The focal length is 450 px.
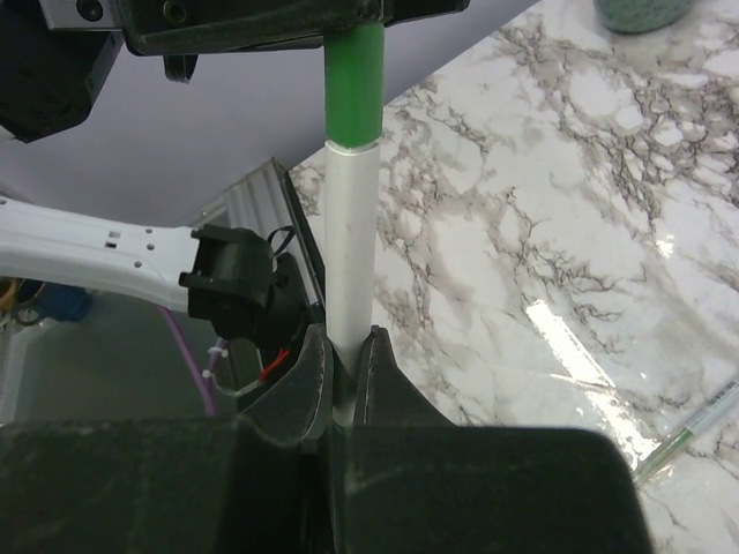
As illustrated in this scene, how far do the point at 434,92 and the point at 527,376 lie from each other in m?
0.398

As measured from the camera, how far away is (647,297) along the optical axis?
1.188 feet

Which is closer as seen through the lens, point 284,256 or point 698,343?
point 698,343

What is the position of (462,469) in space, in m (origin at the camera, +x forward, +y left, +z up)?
(0.033, -0.007, -0.014)

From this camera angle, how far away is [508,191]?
470 millimetres

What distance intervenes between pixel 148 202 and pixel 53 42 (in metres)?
0.515

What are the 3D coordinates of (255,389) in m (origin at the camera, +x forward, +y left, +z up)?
(0.486, 0.125, -0.118)

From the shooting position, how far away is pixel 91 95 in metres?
0.217

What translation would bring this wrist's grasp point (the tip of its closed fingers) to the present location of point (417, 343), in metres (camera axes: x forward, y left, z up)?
(0.283, -0.049, -0.041)

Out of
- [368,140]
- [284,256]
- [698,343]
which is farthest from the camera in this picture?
[284,256]

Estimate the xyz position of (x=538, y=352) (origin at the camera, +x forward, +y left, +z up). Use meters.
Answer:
(0.379, -0.139, -0.061)

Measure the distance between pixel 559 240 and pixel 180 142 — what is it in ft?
1.648

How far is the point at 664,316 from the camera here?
350mm

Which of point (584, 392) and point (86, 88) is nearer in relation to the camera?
point (86, 88)

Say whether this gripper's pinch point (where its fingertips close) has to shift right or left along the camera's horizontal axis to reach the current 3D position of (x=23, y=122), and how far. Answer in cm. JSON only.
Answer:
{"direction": "left", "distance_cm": 16.8}

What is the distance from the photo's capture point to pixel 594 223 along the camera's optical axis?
0.412 m

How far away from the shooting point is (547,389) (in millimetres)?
362

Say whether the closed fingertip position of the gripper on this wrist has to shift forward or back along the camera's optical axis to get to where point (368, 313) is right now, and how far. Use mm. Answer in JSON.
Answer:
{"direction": "back", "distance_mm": 24}

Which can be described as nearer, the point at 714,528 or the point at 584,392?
the point at 714,528

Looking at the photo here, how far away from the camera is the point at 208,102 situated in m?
0.589

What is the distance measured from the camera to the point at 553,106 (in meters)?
0.498

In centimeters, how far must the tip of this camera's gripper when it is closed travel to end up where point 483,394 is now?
26.5

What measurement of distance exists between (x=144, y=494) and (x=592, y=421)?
1.202 feet

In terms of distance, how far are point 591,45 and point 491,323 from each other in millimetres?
358

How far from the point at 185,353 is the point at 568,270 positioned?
1.411ft

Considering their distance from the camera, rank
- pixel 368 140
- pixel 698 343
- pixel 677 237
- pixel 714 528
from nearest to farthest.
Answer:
pixel 368 140, pixel 714 528, pixel 698 343, pixel 677 237

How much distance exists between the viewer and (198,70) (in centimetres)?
55.5
